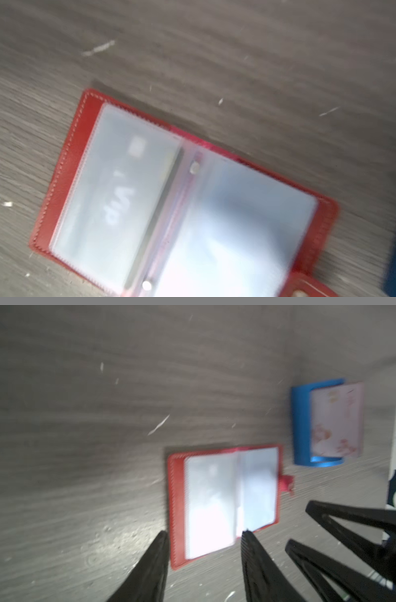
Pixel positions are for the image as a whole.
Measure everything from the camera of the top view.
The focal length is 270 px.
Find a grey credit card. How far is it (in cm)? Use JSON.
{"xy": [116, 198], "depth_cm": 16.7}
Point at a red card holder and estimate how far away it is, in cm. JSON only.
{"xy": [71, 147], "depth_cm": 17.4}
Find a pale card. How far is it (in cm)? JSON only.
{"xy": [238, 232], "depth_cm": 15.4}
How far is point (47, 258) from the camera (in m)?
0.179
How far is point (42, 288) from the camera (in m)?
0.181
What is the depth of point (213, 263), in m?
0.156
